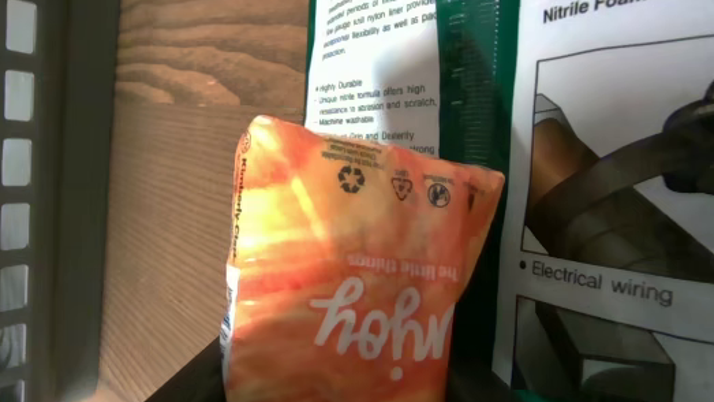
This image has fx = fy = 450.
Does the spot at (258, 112) or the spot at (571, 218) sit farther from the camera? Use a full sentence.
For the spot at (258, 112) versus the spot at (571, 218), the deeper object is the spot at (258, 112).
Does the spot at (661, 231) or the spot at (183, 43) sit farther from the camera? Use a full sentence.
For the spot at (661, 231) versus the spot at (183, 43), the deeper object is the spot at (183, 43).
Does the spot at (305, 51) or the spot at (404, 17) sit farther from the camera? Use a full sentence.
For the spot at (305, 51) versus the spot at (404, 17), the deeper object is the spot at (305, 51).
I'd like the distance from the camera to the spot at (210, 234). Use a full sentence.
The spot at (210, 234) is at a depth of 198 millimetres.
Find the real distance, not the image one, between the spot at (210, 234) and the spot at (258, 112). Use a full sentence.
The spot at (210, 234) and the spot at (258, 112) are 62 millimetres apart.
The spot at (404, 17) to the spot at (305, 51), how far? Use a full sentence.
A straight line from the spot at (404, 17) to the spot at (305, 51) would be 52 millimetres long.
Next, the distance between the spot at (661, 231) and the spot at (571, 218). Use a full sentence.
The 3D distance between the spot at (661, 231) and the spot at (571, 218) comes to 14 millimetres.
